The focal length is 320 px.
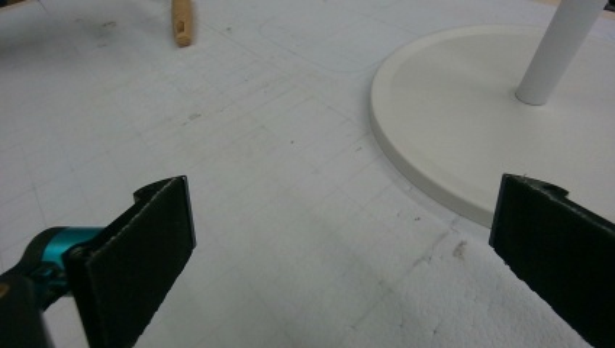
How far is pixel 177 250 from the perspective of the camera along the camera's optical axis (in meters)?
0.085

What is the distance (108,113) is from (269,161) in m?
0.149

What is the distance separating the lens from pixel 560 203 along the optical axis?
69 millimetres

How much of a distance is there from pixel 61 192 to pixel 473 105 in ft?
0.884

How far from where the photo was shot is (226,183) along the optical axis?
0.190 meters

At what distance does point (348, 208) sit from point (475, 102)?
0.116m

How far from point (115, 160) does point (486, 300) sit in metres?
0.230

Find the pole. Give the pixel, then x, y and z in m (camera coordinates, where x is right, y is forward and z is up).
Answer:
[557,50], at (0.141, 0.175, 0.070)

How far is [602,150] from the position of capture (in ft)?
0.561

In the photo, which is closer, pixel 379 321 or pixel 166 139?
pixel 379 321

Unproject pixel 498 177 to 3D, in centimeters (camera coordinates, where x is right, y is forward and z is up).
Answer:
(10.1, 16.4, -0.1)

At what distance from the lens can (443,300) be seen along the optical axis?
13.5 centimetres

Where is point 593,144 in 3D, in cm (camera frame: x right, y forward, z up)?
(16.0, 17.4, 1.7)

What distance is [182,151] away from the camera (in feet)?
0.697

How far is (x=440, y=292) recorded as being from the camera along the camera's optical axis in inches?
5.40

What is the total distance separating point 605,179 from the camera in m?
0.159

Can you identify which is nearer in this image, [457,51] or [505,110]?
[505,110]

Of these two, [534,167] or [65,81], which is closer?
[534,167]
